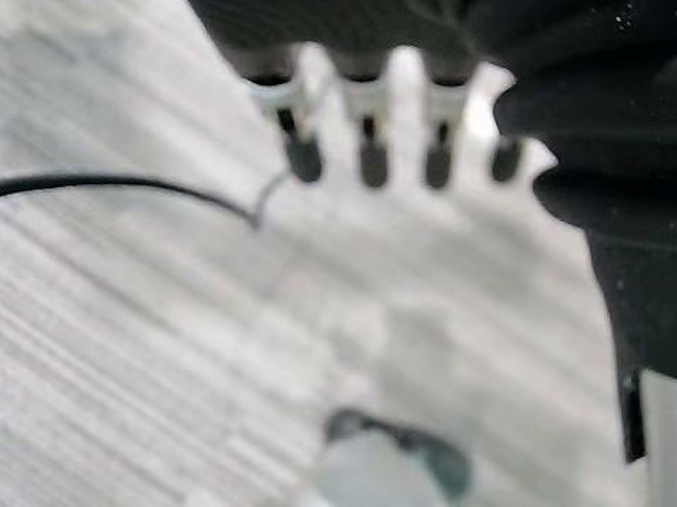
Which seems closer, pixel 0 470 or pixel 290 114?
pixel 290 114

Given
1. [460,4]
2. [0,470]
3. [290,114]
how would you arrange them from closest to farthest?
[460,4], [290,114], [0,470]

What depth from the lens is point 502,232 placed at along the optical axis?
1.869 feet

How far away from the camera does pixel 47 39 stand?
0.600 meters

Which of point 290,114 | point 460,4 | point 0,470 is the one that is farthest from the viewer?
point 0,470

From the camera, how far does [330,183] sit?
22.59 inches

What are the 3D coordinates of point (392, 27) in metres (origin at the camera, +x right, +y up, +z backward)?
(0.011, 0.045, -0.088)

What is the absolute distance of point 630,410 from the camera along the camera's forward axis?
0.254 feet

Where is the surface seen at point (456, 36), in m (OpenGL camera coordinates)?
(0.024, 0.044, -0.088)

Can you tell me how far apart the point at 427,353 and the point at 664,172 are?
49.0 cm

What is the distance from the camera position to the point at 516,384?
516 millimetres

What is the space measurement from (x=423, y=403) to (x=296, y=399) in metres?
0.150

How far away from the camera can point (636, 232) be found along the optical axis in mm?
58

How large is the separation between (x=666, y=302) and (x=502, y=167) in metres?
0.105

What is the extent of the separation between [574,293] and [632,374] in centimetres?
54.7

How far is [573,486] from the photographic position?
48.6 cm

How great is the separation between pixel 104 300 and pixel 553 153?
545 millimetres

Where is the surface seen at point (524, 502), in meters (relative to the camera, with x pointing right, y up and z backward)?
(0.220, -0.293, -0.480)

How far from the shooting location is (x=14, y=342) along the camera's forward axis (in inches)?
19.91

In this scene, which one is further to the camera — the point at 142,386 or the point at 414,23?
the point at 142,386

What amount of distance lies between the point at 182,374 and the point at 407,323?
26.6cm

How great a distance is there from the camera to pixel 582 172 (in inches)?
2.65

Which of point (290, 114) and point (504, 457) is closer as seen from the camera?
point (290, 114)
